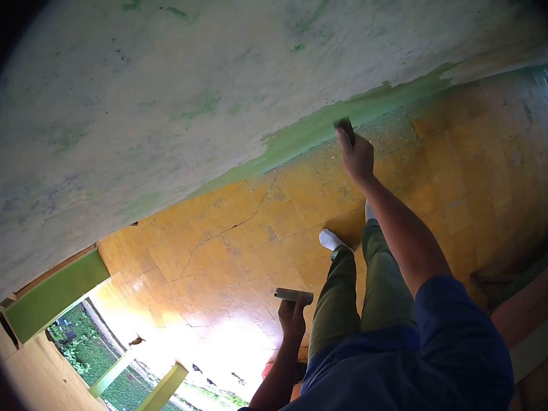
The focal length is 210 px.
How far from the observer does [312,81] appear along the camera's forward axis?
22.1 cm

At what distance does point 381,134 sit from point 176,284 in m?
2.10

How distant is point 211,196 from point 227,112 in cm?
121.8

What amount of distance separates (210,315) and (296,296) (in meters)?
1.69

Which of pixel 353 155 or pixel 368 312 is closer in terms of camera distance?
pixel 353 155

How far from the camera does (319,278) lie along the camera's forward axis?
1.29 m

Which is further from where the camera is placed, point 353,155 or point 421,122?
point 421,122

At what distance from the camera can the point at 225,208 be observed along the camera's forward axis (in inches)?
53.99

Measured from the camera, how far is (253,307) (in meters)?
1.56

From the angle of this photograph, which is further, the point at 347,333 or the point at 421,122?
the point at 421,122

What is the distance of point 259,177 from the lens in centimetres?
122.4

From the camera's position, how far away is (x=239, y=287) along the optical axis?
1528mm

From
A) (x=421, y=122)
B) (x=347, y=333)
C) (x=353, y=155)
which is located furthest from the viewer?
(x=421, y=122)

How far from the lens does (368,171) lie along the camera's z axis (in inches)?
16.44

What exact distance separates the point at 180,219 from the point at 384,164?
144.7 cm

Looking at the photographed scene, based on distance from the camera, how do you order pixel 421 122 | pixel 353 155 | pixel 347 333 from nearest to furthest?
pixel 353 155
pixel 347 333
pixel 421 122

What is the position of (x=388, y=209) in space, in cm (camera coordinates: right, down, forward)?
(20.8, 0.5, 34.5)

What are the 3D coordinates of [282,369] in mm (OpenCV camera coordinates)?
(12, 379, 378)

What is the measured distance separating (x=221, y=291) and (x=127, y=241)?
1.34 meters

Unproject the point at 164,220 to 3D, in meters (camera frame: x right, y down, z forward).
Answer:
(-0.923, 0.113, 1.590)

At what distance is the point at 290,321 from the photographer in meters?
0.44

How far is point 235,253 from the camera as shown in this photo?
1.43m

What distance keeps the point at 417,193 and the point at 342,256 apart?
548 millimetres
